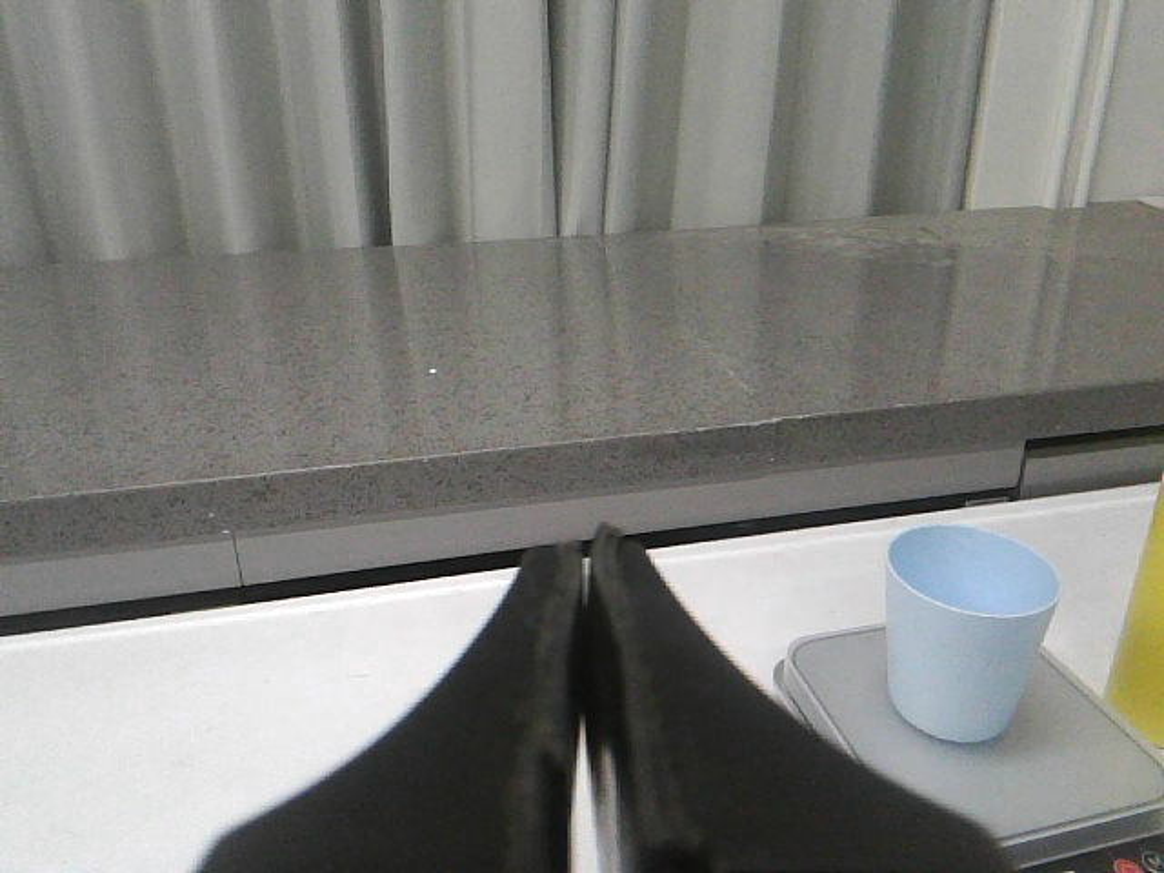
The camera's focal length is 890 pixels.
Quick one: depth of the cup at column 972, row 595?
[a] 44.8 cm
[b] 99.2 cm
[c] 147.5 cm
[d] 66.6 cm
[a] 44.8 cm

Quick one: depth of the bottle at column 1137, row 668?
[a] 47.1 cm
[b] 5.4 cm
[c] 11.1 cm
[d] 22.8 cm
[a] 47.1 cm

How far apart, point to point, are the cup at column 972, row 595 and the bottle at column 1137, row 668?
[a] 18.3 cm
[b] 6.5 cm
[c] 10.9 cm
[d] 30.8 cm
[c] 10.9 cm

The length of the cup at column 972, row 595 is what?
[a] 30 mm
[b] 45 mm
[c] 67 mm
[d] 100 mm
[d] 100 mm

